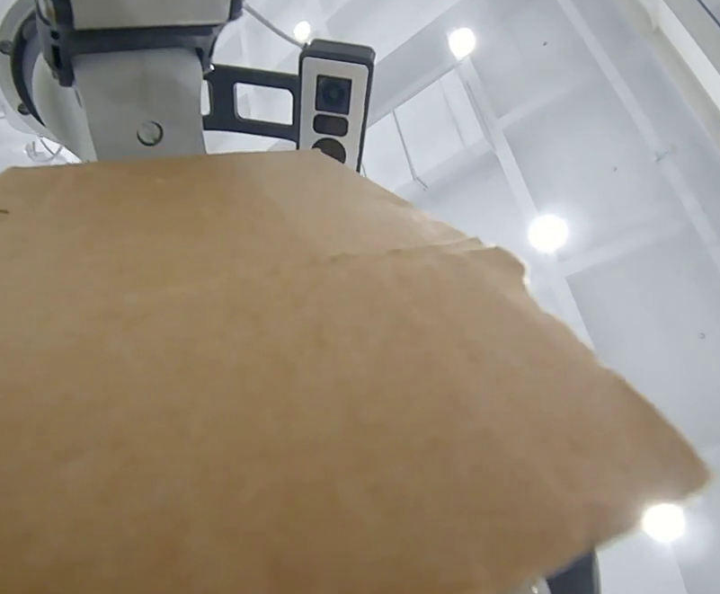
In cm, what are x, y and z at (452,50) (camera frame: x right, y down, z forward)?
(115.0, -305.7, 531.7)

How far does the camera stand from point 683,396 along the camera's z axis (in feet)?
12.857

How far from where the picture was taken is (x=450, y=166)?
525.1cm

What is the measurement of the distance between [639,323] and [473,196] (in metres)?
2.211

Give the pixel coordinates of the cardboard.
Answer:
[169, 446]

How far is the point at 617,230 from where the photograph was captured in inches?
168.61

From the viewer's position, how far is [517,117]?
4.841 m

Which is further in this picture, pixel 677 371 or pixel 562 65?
pixel 562 65

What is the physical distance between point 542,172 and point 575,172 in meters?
0.332

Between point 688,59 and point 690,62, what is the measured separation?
3.4cm

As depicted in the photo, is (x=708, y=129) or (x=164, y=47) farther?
(x=708, y=129)

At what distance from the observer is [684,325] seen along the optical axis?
3.973 metres

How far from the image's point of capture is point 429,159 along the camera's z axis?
5452mm

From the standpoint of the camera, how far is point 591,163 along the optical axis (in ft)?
14.590

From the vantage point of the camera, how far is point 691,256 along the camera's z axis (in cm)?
399.3

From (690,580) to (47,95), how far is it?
5.418 meters

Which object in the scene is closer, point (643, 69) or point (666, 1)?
point (666, 1)

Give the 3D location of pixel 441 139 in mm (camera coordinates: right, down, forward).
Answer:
(1024, -1967, 5404)
